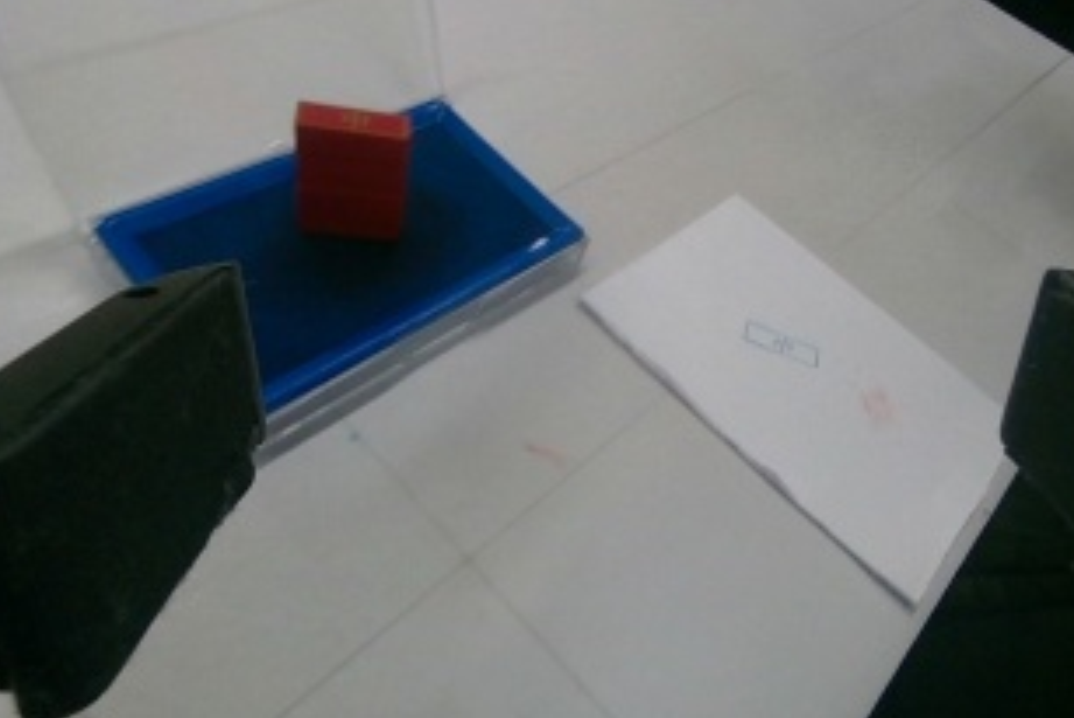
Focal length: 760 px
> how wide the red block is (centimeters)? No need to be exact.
3 cm
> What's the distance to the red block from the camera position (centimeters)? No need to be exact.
22 cm
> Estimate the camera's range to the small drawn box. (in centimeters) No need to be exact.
29 cm
